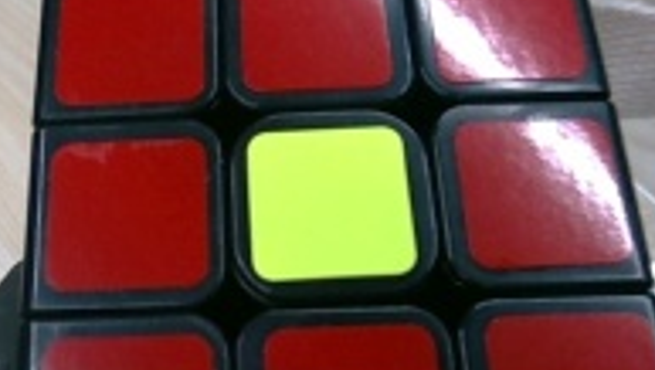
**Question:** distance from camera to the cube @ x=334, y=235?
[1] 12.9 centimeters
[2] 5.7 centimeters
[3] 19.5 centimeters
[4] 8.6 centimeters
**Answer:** 2

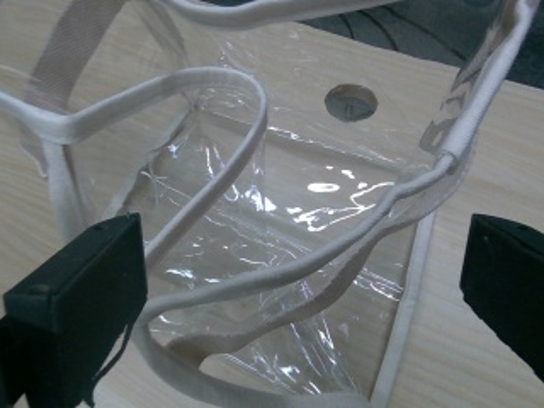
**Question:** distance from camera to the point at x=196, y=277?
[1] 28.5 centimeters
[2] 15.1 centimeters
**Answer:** 1

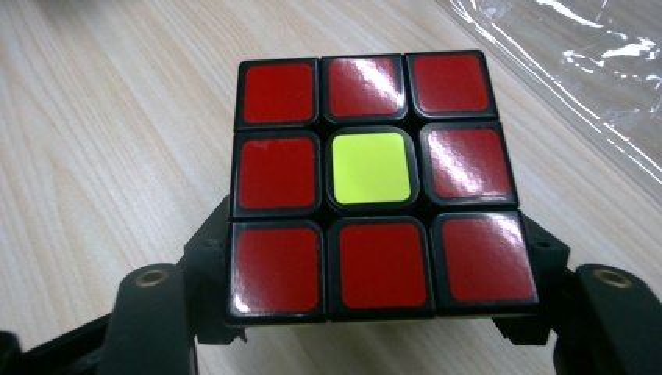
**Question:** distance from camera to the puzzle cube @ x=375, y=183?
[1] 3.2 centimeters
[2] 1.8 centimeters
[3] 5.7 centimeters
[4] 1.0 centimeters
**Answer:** 3

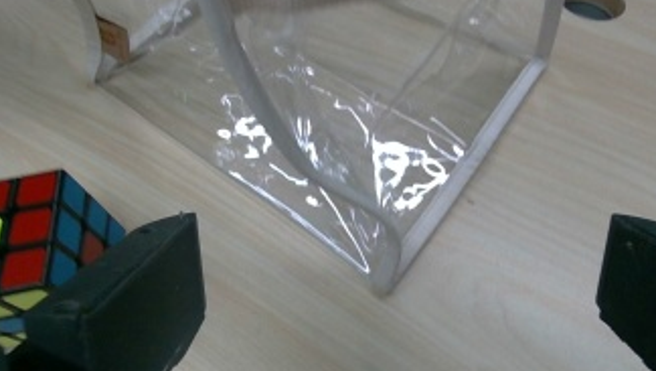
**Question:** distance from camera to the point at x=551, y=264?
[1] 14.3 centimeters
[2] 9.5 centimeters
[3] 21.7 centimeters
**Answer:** 3

